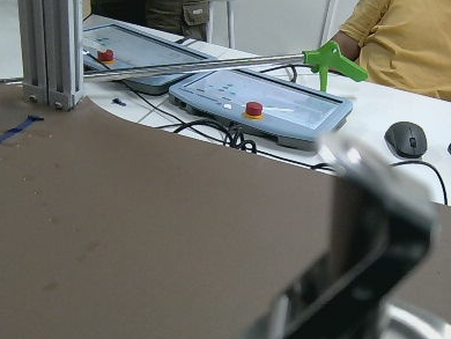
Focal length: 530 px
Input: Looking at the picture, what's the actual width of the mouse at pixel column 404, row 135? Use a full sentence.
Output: The mouse at pixel column 404, row 135 measures 7.3 cm across.
